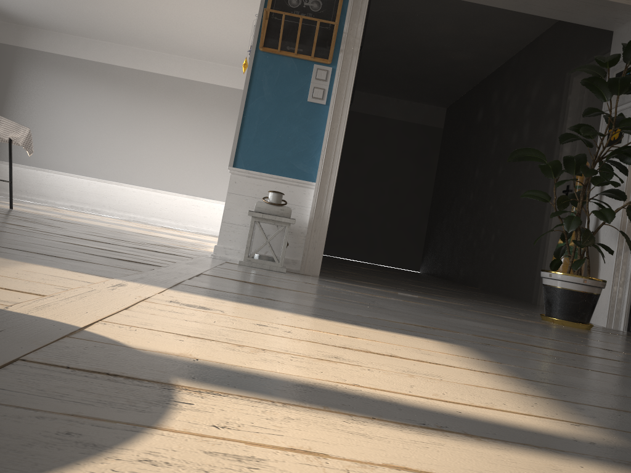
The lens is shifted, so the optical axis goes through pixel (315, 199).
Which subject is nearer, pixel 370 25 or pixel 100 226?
pixel 100 226

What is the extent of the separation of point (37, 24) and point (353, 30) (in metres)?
7.75

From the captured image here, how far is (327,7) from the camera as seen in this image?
3.69 metres

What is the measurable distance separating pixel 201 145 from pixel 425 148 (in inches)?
157

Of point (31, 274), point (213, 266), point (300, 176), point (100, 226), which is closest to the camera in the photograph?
point (31, 274)

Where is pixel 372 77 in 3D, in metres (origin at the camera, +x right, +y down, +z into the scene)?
(0.93, -1.99, 8.91)

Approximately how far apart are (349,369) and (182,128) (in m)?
9.05

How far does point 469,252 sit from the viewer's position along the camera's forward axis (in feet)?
23.8

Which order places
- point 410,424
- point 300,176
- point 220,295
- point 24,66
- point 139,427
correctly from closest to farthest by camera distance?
point 139,427 < point 410,424 < point 220,295 < point 300,176 < point 24,66

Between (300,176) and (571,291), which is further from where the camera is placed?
(300,176)

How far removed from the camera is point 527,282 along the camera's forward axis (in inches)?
214

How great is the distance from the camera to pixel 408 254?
31.7 ft

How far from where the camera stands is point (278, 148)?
3.62 metres

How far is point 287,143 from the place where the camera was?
3.62 meters

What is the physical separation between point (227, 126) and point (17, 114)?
3.61 metres

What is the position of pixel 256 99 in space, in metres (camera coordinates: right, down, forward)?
(-0.39, -0.67, 3.63)

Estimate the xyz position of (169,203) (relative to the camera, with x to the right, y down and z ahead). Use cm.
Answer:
(-254, 7, 949)

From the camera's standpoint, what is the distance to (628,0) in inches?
149

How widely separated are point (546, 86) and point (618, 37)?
5.61ft

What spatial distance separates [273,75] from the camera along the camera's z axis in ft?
12.0

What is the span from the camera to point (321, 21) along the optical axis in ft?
11.5

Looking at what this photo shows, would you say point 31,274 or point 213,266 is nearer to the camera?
point 31,274

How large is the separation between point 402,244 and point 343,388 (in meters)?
8.95
